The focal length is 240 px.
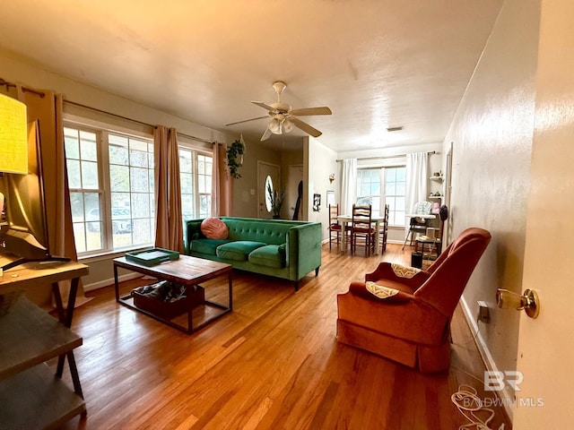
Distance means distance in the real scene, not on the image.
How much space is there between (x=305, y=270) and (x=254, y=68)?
240cm

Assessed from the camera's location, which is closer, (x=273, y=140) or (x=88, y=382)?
(x=88, y=382)

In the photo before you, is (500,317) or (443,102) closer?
(500,317)

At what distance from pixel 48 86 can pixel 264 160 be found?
157 inches

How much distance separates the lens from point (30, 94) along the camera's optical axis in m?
2.34

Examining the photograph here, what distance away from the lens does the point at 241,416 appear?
4.19 ft

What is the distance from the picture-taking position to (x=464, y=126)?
287 centimetres

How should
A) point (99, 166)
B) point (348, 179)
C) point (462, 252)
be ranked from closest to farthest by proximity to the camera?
1. point (462, 252)
2. point (99, 166)
3. point (348, 179)

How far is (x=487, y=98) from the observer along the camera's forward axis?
6.43 ft

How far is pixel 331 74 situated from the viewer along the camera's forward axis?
2523 millimetres

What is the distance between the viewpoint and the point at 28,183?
2215 millimetres

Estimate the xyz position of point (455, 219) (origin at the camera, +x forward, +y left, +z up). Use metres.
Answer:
(3.28, -2.30, -0.07)

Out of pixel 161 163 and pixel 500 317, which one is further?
pixel 161 163

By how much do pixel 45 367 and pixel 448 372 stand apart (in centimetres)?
255

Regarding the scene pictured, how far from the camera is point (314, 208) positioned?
17.9ft

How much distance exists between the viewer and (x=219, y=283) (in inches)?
126

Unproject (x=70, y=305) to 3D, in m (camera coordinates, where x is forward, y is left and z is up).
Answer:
(1.31, 1.18, -0.49)

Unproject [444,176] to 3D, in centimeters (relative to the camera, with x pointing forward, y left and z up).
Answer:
(479, -315, 78)

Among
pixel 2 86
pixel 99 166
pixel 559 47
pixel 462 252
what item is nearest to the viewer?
pixel 559 47

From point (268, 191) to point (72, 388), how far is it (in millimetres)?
5101

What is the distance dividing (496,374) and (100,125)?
14.5 feet

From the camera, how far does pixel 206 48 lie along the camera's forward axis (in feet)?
6.89

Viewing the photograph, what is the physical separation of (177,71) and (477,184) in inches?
123
